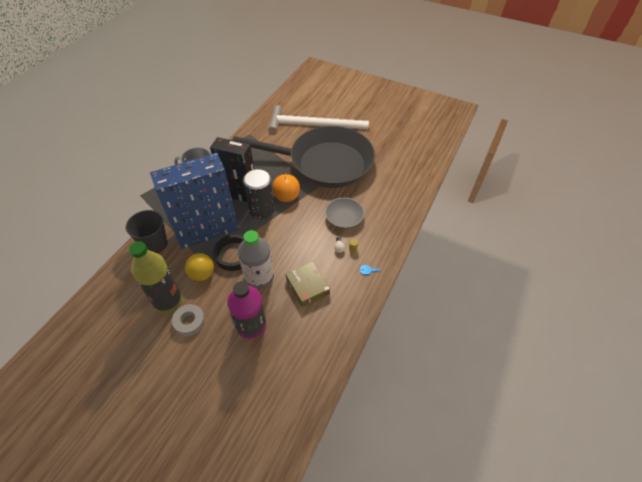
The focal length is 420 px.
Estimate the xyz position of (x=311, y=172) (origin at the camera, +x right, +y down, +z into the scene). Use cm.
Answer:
(-2.7, -19.7, 121.1)

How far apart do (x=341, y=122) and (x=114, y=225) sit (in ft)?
5.162

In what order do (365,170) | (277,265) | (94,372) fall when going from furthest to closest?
1. (365,170)
2. (277,265)
3. (94,372)

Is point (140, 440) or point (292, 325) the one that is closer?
point (140, 440)

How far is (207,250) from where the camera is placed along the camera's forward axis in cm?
104.8

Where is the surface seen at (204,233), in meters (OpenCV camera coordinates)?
(-0.289, -0.019, 1.043)

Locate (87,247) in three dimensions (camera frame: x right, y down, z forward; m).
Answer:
(-1.225, 0.034, 2.216)

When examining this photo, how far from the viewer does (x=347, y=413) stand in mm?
1726

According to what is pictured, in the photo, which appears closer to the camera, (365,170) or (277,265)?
(277,265)

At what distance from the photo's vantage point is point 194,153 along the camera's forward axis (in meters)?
1.128

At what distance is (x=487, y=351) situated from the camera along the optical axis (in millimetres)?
1888

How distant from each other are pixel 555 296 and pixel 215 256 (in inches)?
69.43

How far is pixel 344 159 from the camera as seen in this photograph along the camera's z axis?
4.084ft

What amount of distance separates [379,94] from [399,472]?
1.388 metres

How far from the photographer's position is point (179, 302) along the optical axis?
3.110ft

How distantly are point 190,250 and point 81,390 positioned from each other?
0.375 meters

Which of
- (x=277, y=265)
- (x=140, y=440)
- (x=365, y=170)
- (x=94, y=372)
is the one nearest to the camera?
(x=140, y=440)

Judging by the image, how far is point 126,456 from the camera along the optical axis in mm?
771

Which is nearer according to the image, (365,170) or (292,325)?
(292,325)

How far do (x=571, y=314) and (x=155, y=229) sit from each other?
189.6 cm

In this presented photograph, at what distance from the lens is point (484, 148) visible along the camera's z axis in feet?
8.888

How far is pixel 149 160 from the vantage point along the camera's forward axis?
261.9 centimetres

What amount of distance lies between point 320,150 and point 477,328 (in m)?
1.210
